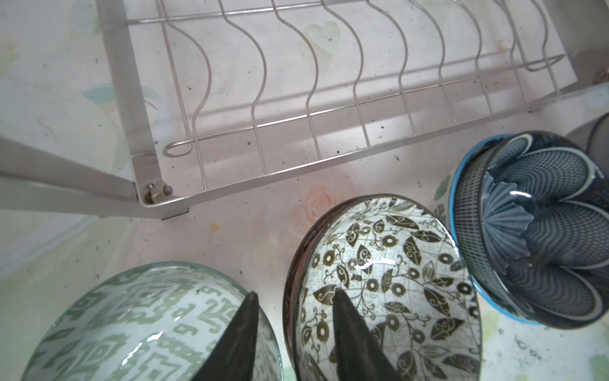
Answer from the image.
Rotate the picture 90 degrees clockwise: which edge, top or bottom, is the green bowl seen at (148, 329) now closer to?

top

Panning which way, left or right, would carry the green bowl seen at (148, 329) out of view before it ever reaches the centre?

right

